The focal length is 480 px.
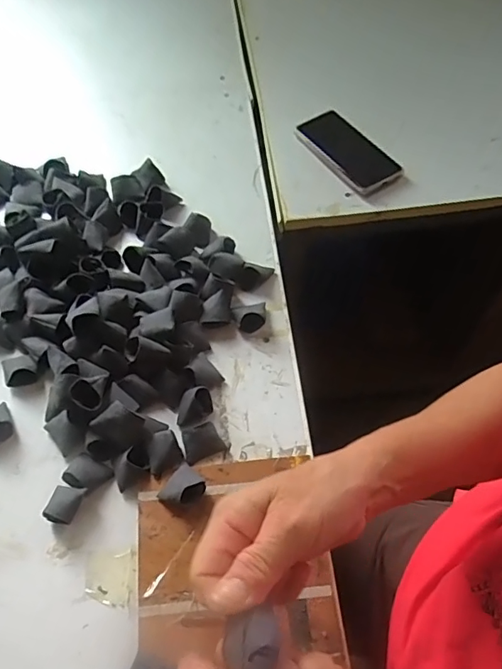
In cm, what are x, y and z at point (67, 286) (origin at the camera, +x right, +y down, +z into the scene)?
(-20.6, -4.4, 57.5)

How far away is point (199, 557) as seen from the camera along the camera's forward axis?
22.5 centimetres

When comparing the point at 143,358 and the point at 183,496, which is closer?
the point at 183,496

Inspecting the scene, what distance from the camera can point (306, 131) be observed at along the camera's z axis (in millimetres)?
741

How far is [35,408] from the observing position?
53.9 cm

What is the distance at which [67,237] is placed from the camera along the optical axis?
2.023ft

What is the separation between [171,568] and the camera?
0.418m

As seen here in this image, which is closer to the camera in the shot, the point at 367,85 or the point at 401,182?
the point at 401,182

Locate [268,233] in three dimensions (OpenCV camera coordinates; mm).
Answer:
(25, -119, 668)

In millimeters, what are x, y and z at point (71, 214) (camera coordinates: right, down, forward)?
(-223, -138, 657)

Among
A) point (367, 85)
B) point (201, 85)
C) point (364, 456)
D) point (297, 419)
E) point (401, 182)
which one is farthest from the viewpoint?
point (367, 85)

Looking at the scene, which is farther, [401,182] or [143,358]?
[401,182]

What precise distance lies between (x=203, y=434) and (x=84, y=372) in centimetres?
15.1

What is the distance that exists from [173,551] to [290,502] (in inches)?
10.00

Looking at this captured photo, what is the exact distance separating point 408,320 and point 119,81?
672 millimetres

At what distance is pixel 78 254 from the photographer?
0.624 meters

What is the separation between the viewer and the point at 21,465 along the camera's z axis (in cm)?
50.4

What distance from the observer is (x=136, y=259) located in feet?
2.059

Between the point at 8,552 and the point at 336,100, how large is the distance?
105.6 centimetres

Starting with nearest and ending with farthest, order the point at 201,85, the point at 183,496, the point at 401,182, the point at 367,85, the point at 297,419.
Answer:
the point at 183,496 → the point at 297,419 → the point at 401,182 → the point at 201,85 → the point at 367,85

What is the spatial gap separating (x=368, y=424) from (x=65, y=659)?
38.77 inches

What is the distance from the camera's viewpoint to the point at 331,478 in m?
0.242

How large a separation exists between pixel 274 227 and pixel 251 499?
48.4 cm
